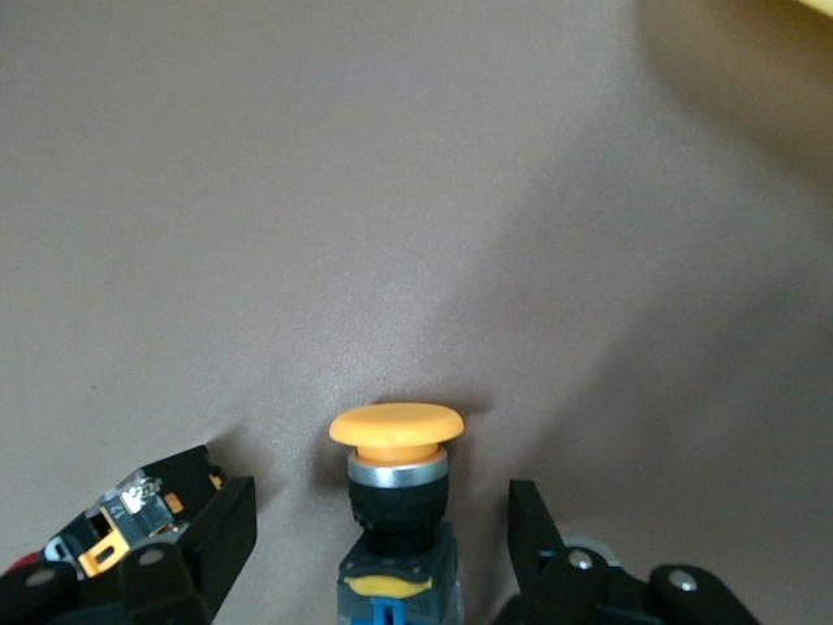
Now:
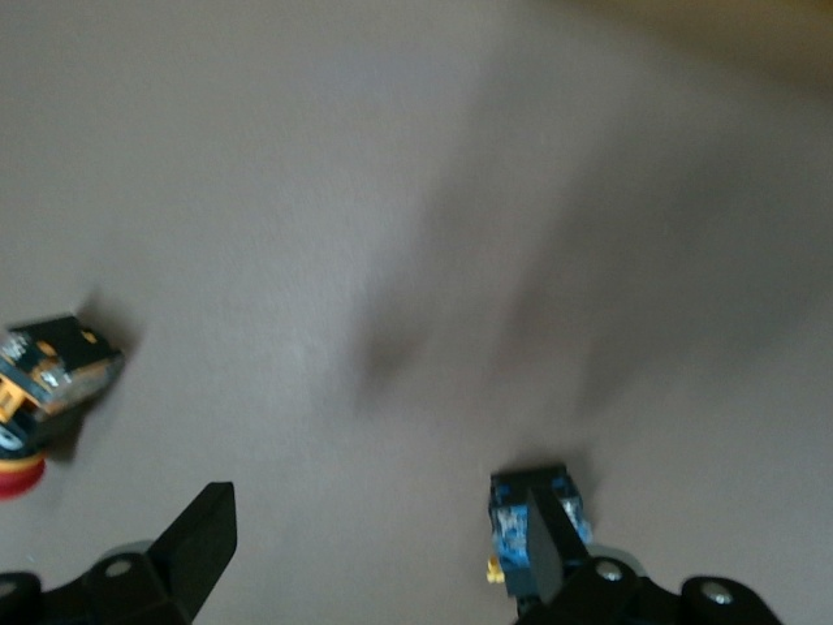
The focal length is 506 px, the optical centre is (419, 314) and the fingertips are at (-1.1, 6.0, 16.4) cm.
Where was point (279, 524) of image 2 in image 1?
out of view
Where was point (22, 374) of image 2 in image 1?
[137, 532]
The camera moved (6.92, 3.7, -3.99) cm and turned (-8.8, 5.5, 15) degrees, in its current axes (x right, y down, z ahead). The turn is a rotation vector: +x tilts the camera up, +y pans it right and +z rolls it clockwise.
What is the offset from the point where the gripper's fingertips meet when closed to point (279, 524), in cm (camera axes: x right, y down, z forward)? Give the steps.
Same point in image 1: out of view, so can't triangulate
Depth by eye ≈ 23.1 cm
Right of the camera ≈ -6.5 cm
Down from the camera ≈ 9.7 cm
From the fingertips = (right, down, depth) - fingertips = (-6.5, 9.7, 23.1) - (-1.1, 6.0, 16.4) = (-5.4, 3.7, 6.7) cm
Would closing now pinch that exact spot? no
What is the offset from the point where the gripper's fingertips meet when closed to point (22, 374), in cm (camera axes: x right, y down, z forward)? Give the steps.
Same point in image 1: (137, 532)
Lens distortion: small
Without the rotation = (137, 532) rotated by (8.8, -5.5, -15) degrees = (148, 524)
Parallax in y = 524 - 374 = 150 px
Pixels from centre = 524 - 314 = 210 px
Depth = (focal length × move down - pixels from centre × move ahead) / parallax = (506 × 3.7 - 210 × (-3.99)) / 150 = (1872.2 - (-837.9)) / 150 = 2710.1 / 150 = 18.1 cm
Right of the camera ≈ -14.4 cm
Down from the camera ≈ 2.2 cm
From the fingertips = (right, down, depth) - fingertips = (-14.4, 2.2, 18.1) - (-1.1, 6.0, 16.4) = (-13.3, -3.8, 1.7) cm
Would closing now pinch that exact spot? no
